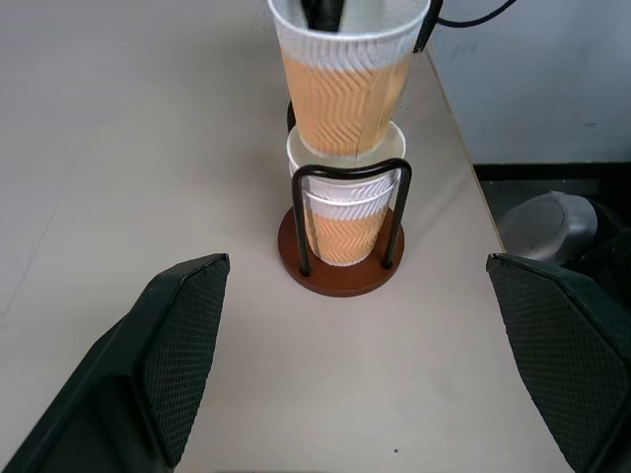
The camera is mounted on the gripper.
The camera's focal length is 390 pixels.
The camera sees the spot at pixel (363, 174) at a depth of 0.205 metres.
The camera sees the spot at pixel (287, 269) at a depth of 0.308 metres.
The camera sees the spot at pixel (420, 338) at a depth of 0.279 metres.
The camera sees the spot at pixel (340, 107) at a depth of 0.176 metres.
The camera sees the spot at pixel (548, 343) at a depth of 0.077 metres.
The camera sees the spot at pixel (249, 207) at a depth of 0.349 metres.
